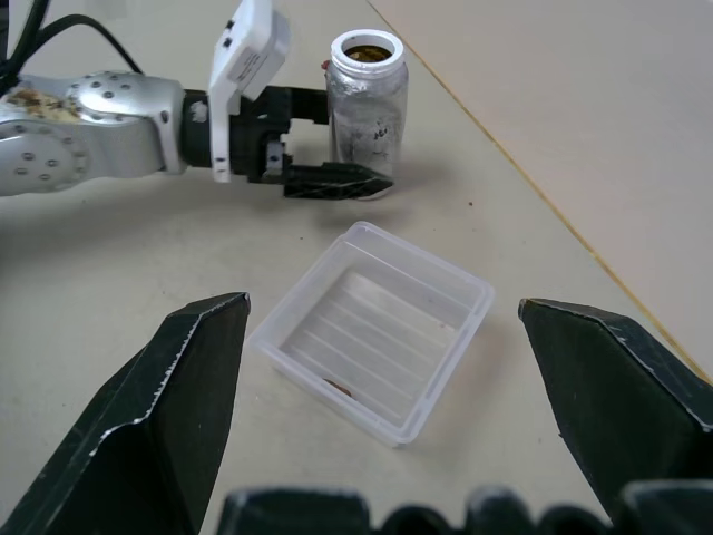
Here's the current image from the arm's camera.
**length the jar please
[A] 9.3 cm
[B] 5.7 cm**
[A]

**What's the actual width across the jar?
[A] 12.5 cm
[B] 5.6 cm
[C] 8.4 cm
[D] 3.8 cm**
[B]

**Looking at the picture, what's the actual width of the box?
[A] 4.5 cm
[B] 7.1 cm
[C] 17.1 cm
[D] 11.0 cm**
[D]

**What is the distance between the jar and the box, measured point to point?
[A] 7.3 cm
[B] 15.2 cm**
[B]

